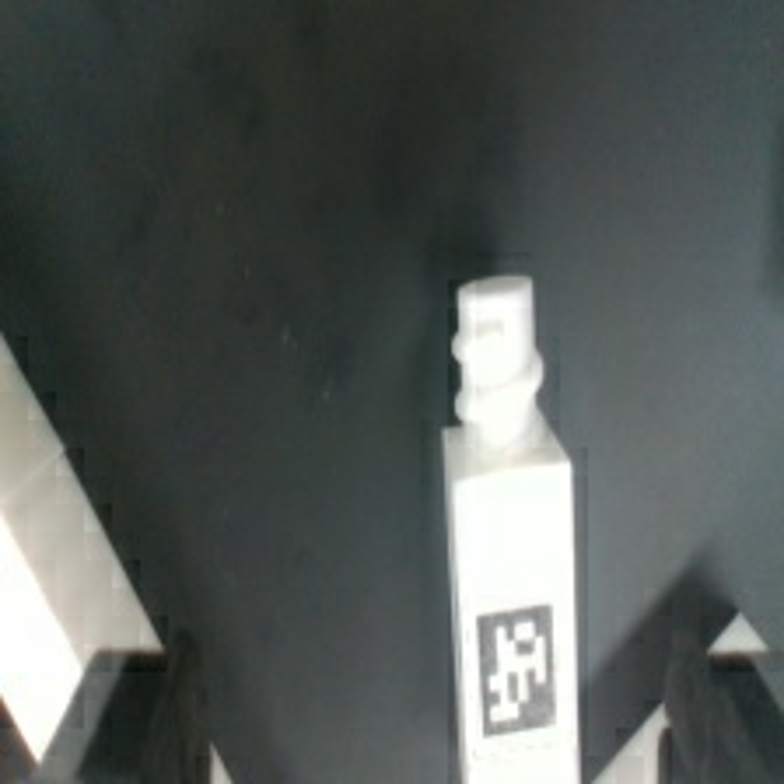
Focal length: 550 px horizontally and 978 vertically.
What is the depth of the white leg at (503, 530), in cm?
14.3
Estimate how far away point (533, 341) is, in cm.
15.3
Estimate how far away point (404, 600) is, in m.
0.173
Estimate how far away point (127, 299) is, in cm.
16.3
